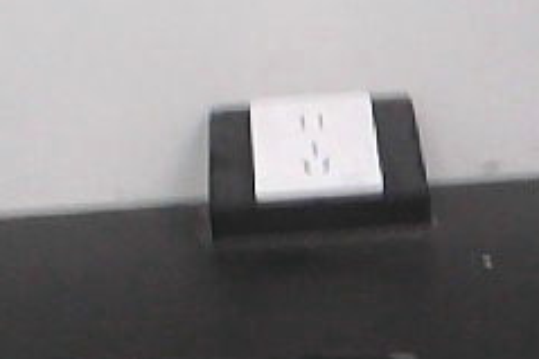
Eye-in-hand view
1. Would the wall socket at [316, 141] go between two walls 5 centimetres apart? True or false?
False
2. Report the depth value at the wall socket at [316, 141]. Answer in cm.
Seen from the camera, the wall socket at [316, 141] lies at a depth of 74.5 centimetres.
